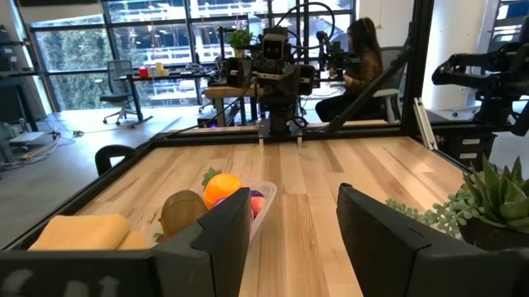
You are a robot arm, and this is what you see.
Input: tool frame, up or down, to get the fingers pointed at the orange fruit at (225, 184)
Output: Shift down.
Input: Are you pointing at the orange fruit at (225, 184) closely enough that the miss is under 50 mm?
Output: No.
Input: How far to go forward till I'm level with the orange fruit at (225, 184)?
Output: 21.3 cm or so.
